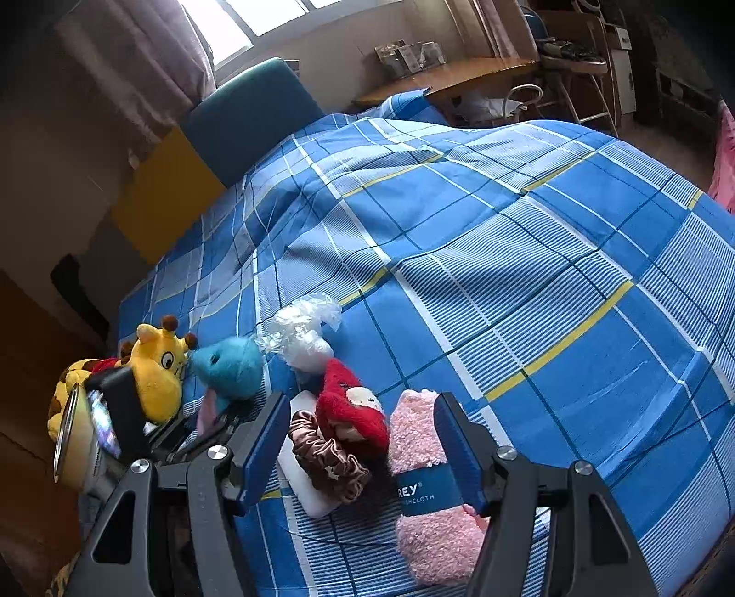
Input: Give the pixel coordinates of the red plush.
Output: 349,404
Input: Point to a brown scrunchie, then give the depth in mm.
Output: 331,454, 153 mm
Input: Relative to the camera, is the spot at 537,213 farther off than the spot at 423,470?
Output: Yes.
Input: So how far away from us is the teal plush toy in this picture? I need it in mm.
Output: 229 mm.
